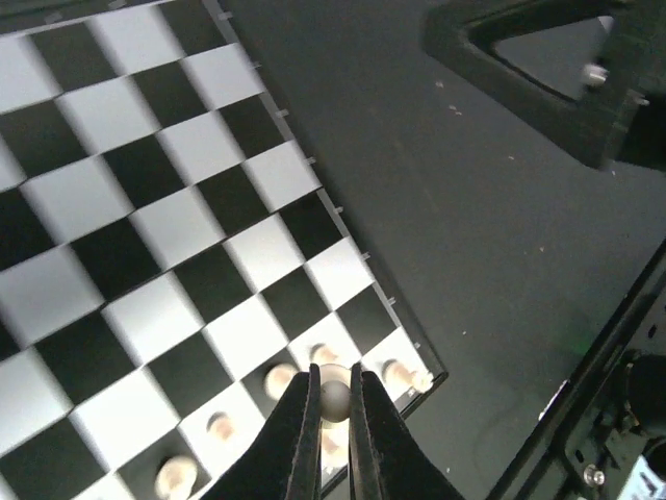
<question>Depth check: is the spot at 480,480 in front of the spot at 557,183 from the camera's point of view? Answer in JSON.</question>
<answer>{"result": true}</answer>
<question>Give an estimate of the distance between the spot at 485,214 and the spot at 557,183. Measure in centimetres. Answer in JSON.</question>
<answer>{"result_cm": 9.6}</answer>
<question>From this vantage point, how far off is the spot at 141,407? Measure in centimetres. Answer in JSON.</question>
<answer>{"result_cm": 18.2}</answer>
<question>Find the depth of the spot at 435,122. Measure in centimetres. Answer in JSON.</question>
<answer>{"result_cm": 30.7}</answer>
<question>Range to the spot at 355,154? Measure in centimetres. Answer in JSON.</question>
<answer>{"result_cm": 27.1}</answer>
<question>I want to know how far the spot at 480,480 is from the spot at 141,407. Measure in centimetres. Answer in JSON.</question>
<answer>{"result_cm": 22.3}</answer>
